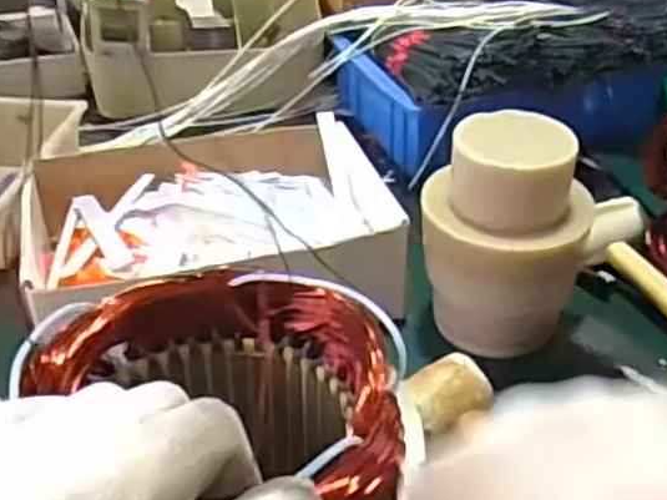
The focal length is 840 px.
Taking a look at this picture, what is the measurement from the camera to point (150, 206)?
64.8 cm

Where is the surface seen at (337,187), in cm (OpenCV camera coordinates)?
(0.6, -5.1, 69.1)

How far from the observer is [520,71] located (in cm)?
71.1

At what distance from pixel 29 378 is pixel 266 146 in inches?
16.40

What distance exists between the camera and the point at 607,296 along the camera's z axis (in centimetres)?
62.6

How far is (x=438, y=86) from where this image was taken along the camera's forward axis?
2.344ft

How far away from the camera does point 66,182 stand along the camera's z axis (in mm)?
672

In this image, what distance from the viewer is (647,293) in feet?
1.98

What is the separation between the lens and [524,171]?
492 millimetres

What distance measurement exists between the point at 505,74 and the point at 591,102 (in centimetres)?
13.0

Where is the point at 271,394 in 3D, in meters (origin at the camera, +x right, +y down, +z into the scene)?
(-0.026, 0.065, 0.388)

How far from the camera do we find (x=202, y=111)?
844mm

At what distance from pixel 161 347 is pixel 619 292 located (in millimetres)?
392

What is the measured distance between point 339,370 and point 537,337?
0.892 feet

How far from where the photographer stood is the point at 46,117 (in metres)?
0.77

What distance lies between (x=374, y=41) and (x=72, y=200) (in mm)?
321

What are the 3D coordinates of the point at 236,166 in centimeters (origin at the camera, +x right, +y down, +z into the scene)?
(-7.7, -6.9, 71.5)
